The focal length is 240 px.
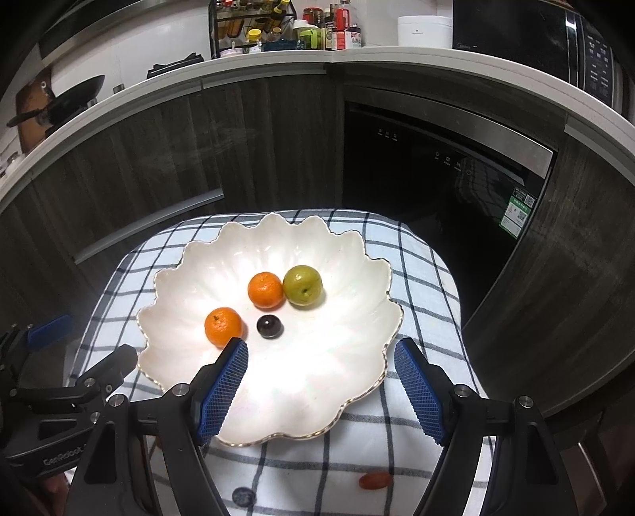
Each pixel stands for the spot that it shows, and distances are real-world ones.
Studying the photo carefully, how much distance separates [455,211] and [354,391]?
43.1 centimetres

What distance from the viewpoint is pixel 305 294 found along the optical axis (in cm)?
27.6

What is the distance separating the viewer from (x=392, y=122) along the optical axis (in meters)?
0.486

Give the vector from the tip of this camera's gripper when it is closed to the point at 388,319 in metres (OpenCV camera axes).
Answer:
(0.062, 0.006, 0.091)

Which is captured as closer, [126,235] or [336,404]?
[336,404]

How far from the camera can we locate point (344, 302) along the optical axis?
29.2 centimetres

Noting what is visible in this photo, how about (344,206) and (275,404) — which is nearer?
(275,404)

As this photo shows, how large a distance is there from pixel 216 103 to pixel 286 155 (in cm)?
27.8

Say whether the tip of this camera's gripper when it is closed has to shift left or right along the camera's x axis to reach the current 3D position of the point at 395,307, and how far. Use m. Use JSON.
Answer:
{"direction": "right", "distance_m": 0.068}

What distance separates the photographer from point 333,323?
0.280m

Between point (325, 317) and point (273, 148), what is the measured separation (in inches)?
22.91

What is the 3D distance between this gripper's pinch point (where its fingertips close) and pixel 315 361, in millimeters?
131

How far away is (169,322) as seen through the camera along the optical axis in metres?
0.247

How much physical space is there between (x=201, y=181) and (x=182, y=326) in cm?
51.6

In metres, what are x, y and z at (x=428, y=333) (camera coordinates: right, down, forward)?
(0.127, 0.071, 0.266)

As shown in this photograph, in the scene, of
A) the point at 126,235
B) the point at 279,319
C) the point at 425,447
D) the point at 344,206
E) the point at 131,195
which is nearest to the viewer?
the point at 425,447

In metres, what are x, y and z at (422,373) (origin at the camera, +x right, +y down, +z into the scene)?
(0.040, 0.039, 0.084)

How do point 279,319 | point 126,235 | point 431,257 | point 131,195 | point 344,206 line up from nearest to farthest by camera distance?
point 279,319 → point 431,257 → point 131,195 → point 126,235 → point 344,206

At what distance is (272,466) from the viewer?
0.569 feet

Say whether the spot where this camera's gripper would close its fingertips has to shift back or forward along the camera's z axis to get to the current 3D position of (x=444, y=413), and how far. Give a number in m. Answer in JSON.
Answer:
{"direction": "back", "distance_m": 0.065}

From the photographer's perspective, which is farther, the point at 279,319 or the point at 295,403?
the point at 279,319

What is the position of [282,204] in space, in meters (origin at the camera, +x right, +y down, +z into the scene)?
(-0.132, -0.237, 0.808)

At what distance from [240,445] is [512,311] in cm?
50.3

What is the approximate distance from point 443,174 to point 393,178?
17.0 cm

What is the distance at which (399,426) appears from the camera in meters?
0.194

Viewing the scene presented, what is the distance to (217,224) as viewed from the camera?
437mm

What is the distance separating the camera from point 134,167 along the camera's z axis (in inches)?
18.53
